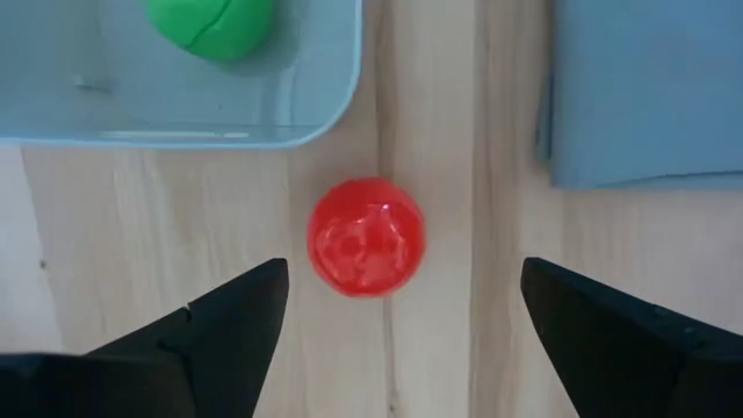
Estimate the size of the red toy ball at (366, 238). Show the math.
Real size ~ 5.1 cm
Opposite edges: (366, 179), (366, 296)
Apparent size = 296 - 179 = 117 px
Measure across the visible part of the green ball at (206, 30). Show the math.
Real size ~ 4.1 cm
Opposite edges: (158, 30), (268, 30)
Apparent size = 268 - 158 = 110 px
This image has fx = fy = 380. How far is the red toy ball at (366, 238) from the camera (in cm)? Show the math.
Distance = focal length * real size / apparent size = 380 * 5.1 / 117 = 16.6 cm
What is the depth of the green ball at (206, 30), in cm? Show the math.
Distance = focal length * real size / apparent size = 380 * 4.1 / 110 = 14.2 cm
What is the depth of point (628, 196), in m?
0.188
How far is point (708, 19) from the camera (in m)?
0.160
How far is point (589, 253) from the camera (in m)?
0.194
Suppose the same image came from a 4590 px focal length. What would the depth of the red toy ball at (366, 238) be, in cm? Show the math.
Distance = focal length * real size / apparent size = 4590 * 5.1 / 117 = 200.1 cm
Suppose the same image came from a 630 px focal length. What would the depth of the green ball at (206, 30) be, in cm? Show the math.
Distance = focal length * real size / apparent size = 630 * 4.1 / 110 = 23.5 cm
